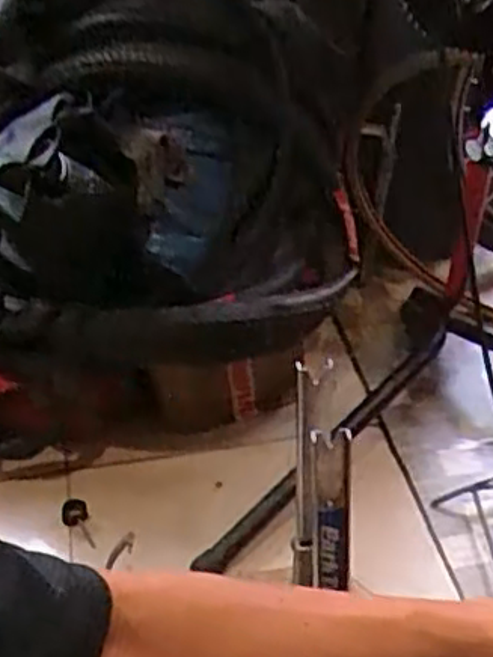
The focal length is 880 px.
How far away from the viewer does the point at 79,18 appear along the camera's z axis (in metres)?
1.405

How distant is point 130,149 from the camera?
4.661 feet

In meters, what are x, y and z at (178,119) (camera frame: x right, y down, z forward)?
(-0.106, -0.325, 1.433)

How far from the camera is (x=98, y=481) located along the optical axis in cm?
155.3

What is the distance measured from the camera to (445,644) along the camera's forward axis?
0.466 metres

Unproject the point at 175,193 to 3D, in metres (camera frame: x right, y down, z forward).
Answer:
(-0.115, -0.217, 1.474)

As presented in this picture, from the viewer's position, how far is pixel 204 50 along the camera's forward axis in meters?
1.429

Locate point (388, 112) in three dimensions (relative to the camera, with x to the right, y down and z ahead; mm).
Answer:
(260, -392, 1661)

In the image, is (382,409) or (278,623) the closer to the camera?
(278,623)

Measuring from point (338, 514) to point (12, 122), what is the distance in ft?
2.615

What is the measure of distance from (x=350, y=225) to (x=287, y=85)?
26.2 cm

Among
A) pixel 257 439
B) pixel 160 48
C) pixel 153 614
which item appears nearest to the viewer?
pixel 153 614

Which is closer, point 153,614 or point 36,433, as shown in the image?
point 153,614

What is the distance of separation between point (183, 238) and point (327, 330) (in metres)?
0.457

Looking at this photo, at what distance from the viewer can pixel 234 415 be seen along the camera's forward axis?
63.80 inches

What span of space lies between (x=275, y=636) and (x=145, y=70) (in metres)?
1.128

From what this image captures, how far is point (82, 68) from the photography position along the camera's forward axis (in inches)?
54.88

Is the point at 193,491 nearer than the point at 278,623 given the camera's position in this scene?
No

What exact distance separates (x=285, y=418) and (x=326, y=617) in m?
1.148

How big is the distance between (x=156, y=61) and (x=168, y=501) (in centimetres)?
71.8

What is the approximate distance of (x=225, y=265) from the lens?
1510 mm

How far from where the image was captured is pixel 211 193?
1498 mm

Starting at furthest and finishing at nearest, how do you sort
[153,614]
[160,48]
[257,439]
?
[257,439] > [160,48] > [153,614]
